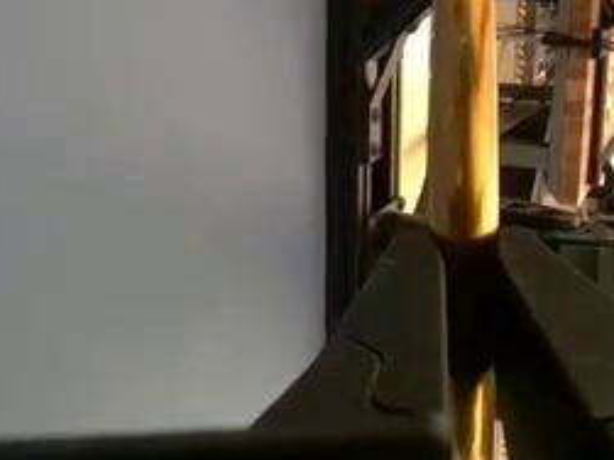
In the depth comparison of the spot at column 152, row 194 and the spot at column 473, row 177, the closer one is the spot at column 473, row 177.
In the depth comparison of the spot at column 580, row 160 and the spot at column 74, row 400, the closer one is the spot at column 74, row 400.
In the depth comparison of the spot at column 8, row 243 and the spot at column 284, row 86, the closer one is the spot at column 8, row 243.
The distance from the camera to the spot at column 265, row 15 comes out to 14.6 inches.
